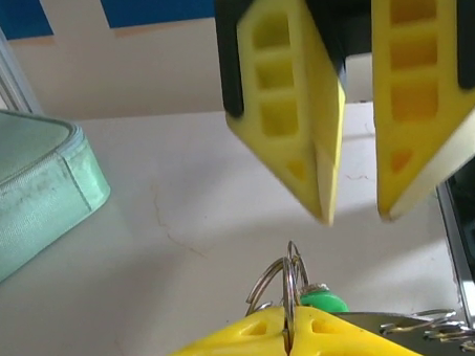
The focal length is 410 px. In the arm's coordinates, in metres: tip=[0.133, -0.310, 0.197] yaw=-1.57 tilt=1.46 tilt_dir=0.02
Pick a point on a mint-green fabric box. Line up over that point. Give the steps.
Mint-green fabric box: at (25, 178)
Where the gripper would land: below the image
Gap right in the image: about -0.269 m
Gap up in the image: about 0.271 m
Image right, in the arm's axes = (cos(yaw), sin(yaw)) = (cos(-1.57), sin(-1.57)) = (0.001, -1.000)
Image up, in the arm's axes = (-sin(yaw), cos(yaw)) = (1.000, 0.001)
Move = gap right * image right + gap up * image up = -0.269 * (0.001, -1.000) + 0.271 * (1.000, 0.001) = (0.271, 0.269) m
New position = tip + move = (0.133, -0.310) + (0.271, 0.269) = (0.404, -0.041) m
Length of the move = sqrt(0.271^2 + 0.269^2) = 0.382 m
Lined up to begin with (within 0.02 m)? 0.382 >= 0.02, so no
